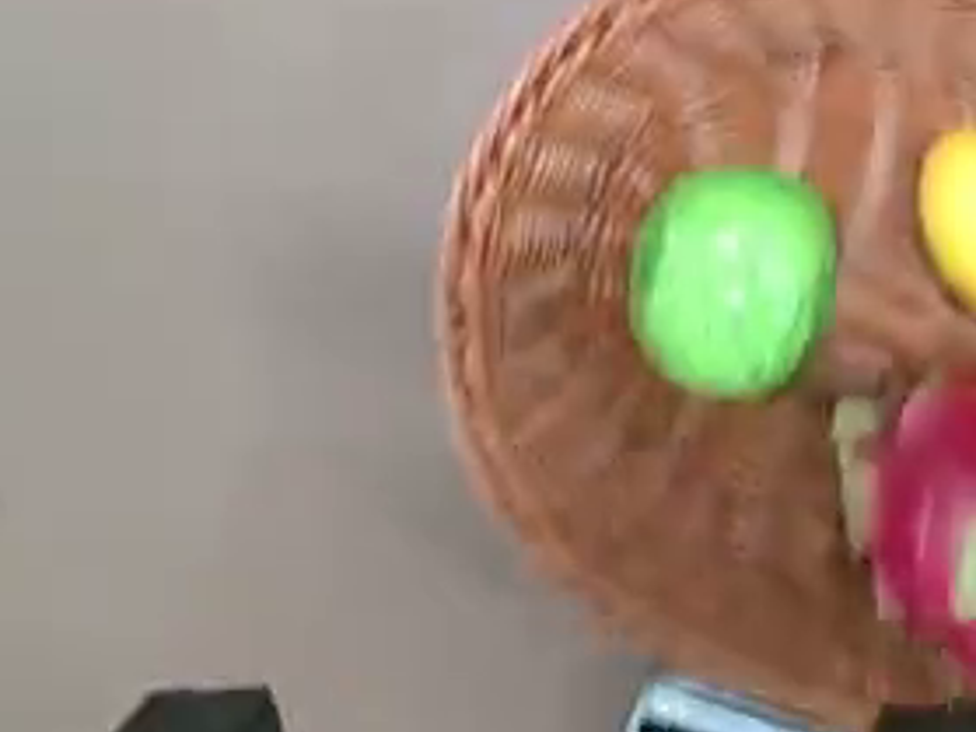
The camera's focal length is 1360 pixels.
> Is the green apple thinner than 3 cm across? Yes or no?
No
> Moving the green apple toward the round wicker basket at (x=596, y=495): up or down, as seen in the picture?
down
